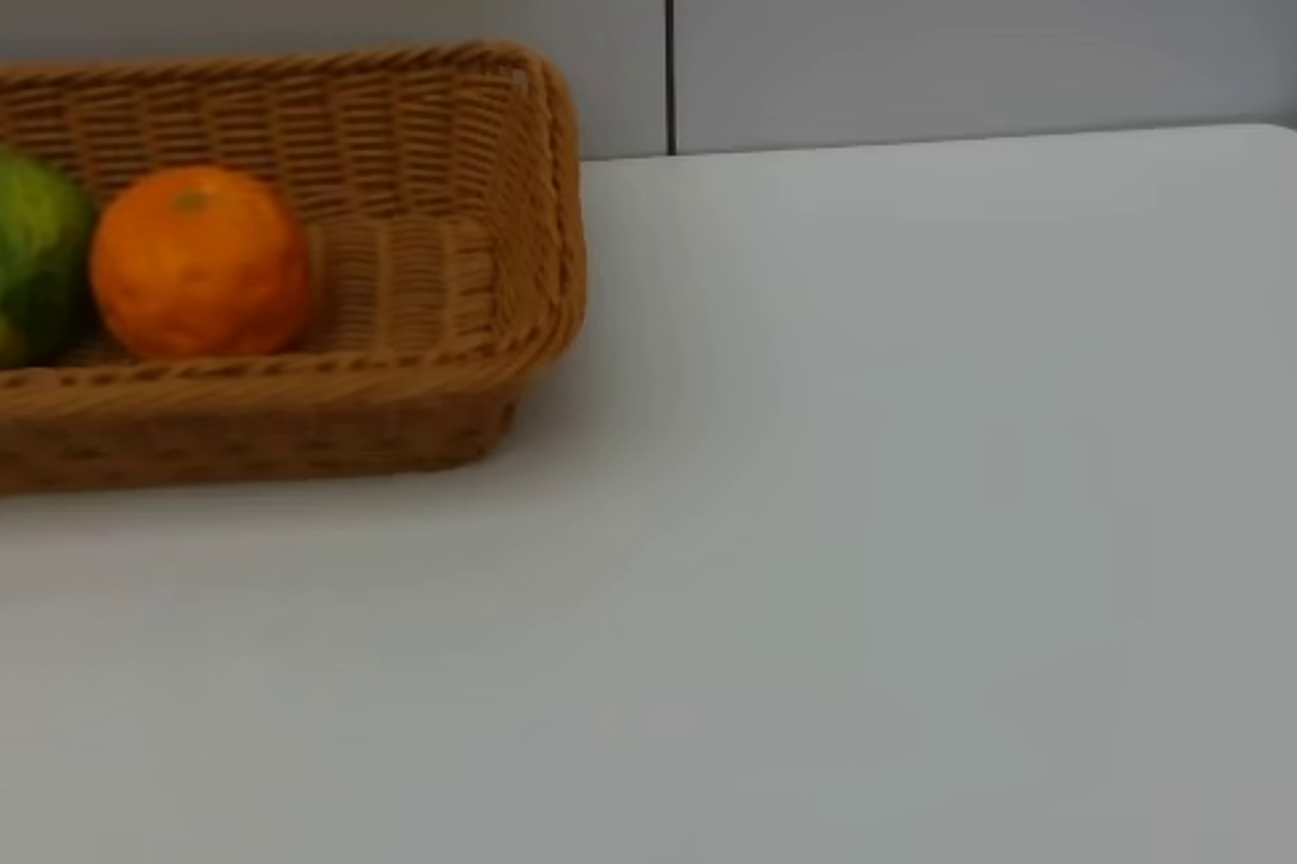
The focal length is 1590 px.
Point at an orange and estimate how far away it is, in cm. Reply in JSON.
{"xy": [199, 254], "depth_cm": 52.7}
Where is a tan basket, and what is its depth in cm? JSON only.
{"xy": [426, 162], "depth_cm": 61.9}
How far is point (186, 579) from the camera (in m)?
0.517
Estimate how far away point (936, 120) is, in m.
0.667
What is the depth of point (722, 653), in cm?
48.8
